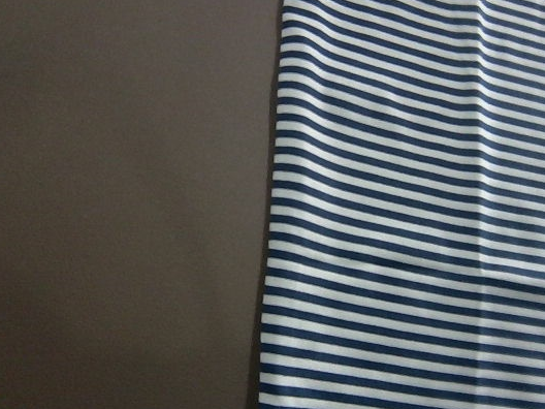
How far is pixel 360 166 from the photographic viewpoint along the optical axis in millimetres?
196

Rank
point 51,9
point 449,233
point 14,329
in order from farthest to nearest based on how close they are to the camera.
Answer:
1. point 449,233
2. point 51,9
3. point 14,329

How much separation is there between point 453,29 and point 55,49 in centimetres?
17.2

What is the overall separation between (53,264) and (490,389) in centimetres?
17.0

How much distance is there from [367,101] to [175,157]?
85 mm

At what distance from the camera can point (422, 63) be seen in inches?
8.47

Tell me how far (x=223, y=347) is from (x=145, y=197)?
0.195 feet

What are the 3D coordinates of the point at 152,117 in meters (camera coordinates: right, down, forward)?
(-0.044, -0.032, 0.176)

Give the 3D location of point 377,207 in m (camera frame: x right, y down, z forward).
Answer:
(0.042, 0.001, 0.194)

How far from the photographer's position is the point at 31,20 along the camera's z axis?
17.3 centimetres

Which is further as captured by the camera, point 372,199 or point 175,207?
point 372,199

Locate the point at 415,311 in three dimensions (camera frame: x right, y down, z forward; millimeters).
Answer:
(56, 42, 188)

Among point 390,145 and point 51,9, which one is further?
point 390,145

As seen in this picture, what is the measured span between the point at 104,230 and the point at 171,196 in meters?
0.026

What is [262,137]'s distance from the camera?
0.606ft

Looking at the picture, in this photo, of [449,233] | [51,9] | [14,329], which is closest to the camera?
[14,329]

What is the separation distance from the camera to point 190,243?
171mm

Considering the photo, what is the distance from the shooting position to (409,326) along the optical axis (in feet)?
0.609

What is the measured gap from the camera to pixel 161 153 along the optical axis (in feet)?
0.572

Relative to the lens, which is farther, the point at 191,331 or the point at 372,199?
the point at 372,199

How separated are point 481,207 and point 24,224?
0.178 metres

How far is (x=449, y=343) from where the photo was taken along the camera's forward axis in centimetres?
18.8

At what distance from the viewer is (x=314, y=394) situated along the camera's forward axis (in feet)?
0.565
